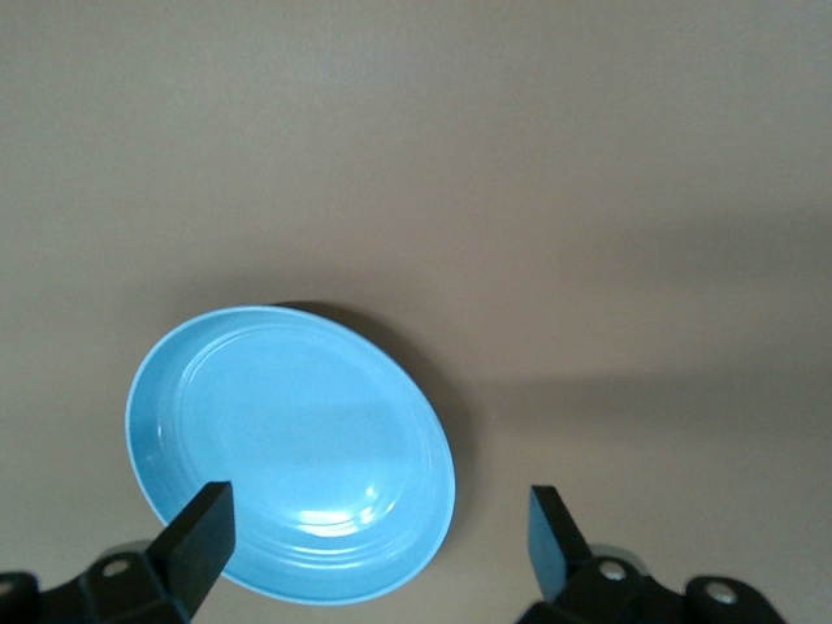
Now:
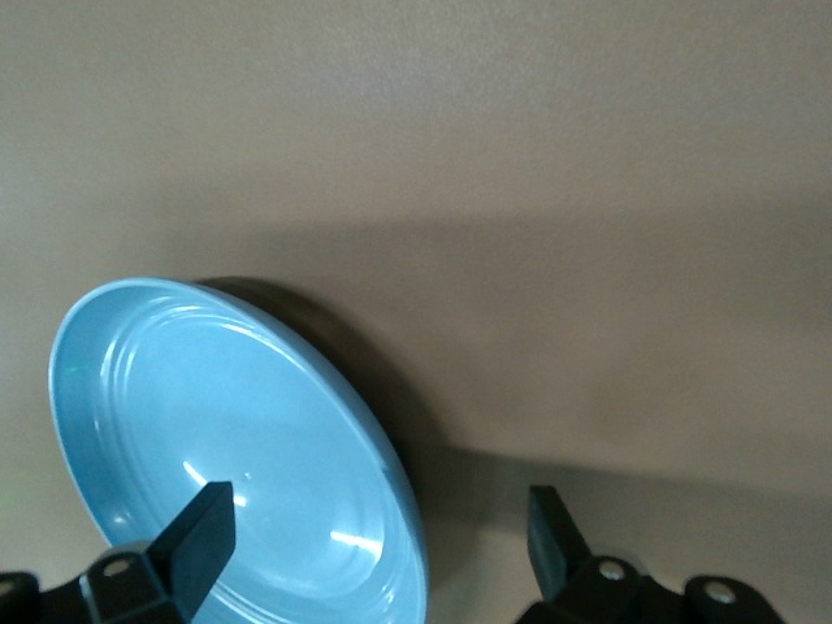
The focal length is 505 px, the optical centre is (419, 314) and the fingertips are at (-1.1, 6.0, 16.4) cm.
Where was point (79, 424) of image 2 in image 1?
[146, 435]
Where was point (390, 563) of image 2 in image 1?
[415, 497]
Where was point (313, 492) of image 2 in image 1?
[352, 458]
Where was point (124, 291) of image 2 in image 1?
[203, 323]
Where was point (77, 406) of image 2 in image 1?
[146, 420]
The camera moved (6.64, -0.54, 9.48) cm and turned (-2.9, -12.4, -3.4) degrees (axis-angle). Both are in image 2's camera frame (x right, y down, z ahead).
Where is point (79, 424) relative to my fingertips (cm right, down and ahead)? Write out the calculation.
In image 1: (146, 435)
Lens distortion: small
With the camera's turn undone = (146, 435) rotated by (2.9, 12.4, 3.4) degrees = (271, 387)
Shift in x = 271 - 79 = 192 px
Pixels from centre = 271 - 419 = -148 px
Depth = (focal length × move right - pixels from centre × move ahead) / shift = (505 × 6.64 - (-148) × 9.48) / 192 = (3353.2 - (-1403.04)) / 192 = 4756.24 / 192 = 24.8 cm
Right of the camera ≈ -16.9 cm
Down from the camera ≈ 5.5 cm
From the fingertips = (right, down, depth) - fingertips = (-16.9, 5.5, 24.8) - (-1.1, 6.0, 16.4) = (-15.8, -0.5, 8.4) cm
Between the fingers? no
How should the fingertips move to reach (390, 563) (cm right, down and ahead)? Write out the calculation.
In image 1: (415, 497)
Lens distortion: small
With the camera's turn undone = (415, 497) rotated by (2.9, 12.4, 3.4) degrees = (515, 474)
Shift in x = 515 - 390 = 125 px
Pixels from centre = 515 - 419 = 96 px
Depth = (focal length × move right - pixels from centre × move ahead) / shift = (505 × 6.64 - 96 × 9.48) / 125 = (3353.2 - 910.08) / 125 = 2443.12 / 125 = 19.5 cm
Right of the camera = (x - centre x) × depth / focal length = (390 - 419) × 19.5 / 505 = -1.1 cm
Down from the camera = (y - centre y) × depth / focal length = (563 - 314) × 19.5 / 505 = 9.6 cm
From the fingertips = (right, down, depth) - fingertips = (-1.1, 9.6, 19.5) - (-1.1, 6.0, 16.4) = (0.0, 3.6, 3.1) cm
Between the fingers? no
